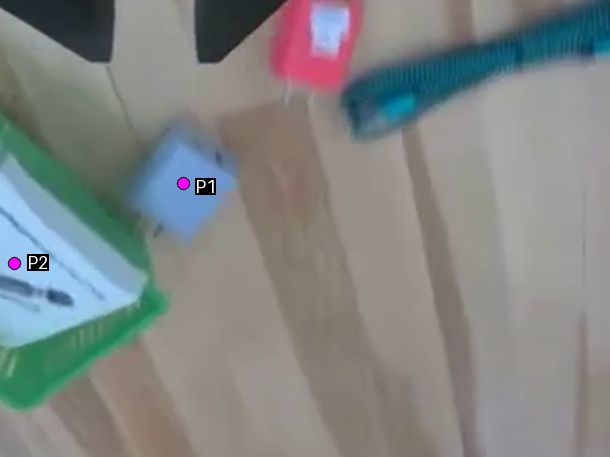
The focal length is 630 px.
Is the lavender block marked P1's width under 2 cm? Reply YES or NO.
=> NO
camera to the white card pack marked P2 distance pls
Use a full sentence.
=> The picture puts the white card pack marked P2 at a depth of 28.2 cm.
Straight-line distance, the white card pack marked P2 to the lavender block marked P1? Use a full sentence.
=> distance from the white card pack marked P2 to the lavender block marked P1 is roughly 8.7 cm
